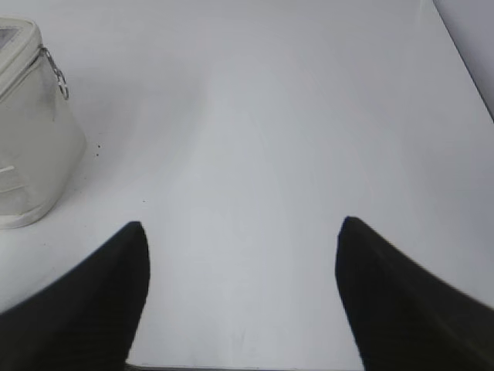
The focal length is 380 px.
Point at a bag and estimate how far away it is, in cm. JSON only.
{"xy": [31, 131], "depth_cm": 33.3}
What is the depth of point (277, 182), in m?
0.391
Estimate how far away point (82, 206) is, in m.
0.378
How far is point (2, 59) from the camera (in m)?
0.309
